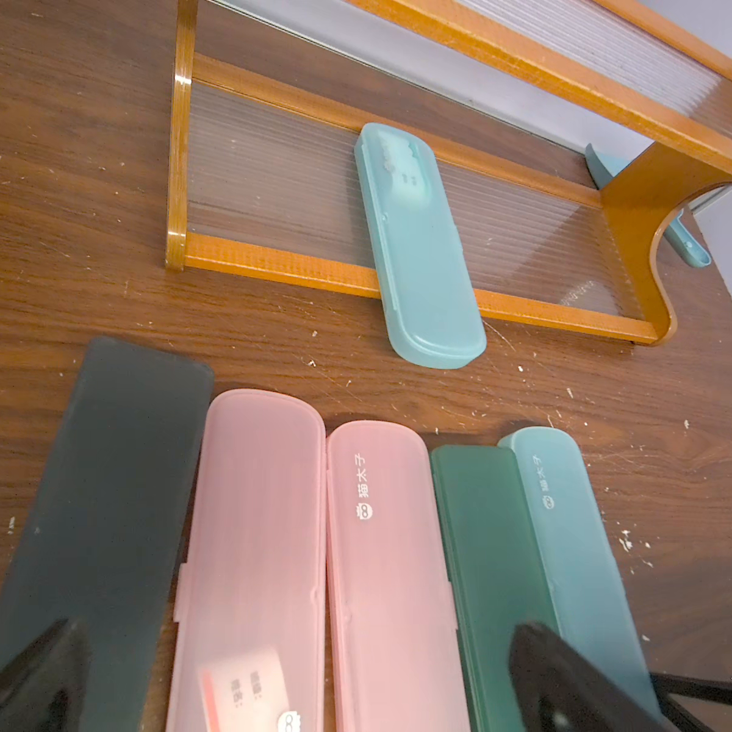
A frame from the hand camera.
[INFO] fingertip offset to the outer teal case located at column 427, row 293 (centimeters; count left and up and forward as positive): [-8.7, 1.2, 24.1]
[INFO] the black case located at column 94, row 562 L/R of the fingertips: left
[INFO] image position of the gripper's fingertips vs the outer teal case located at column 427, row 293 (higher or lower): lower
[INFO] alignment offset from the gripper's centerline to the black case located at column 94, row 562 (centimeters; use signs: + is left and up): [9.8, -5.8]
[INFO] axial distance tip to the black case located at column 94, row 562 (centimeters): 7.0
